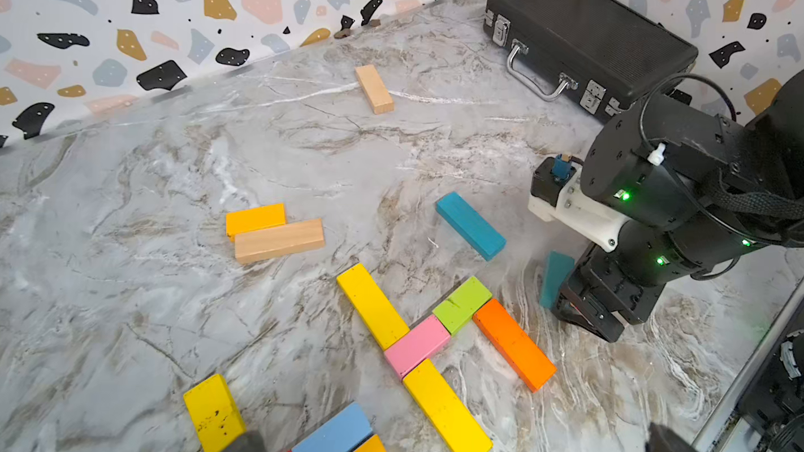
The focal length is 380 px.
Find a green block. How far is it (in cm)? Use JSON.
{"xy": [470, 295], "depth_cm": 39.4}
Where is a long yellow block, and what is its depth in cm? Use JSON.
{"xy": [210, 403], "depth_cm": 31.9}
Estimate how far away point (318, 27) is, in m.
0.646
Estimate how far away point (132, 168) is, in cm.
45.6
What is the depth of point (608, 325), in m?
0.336
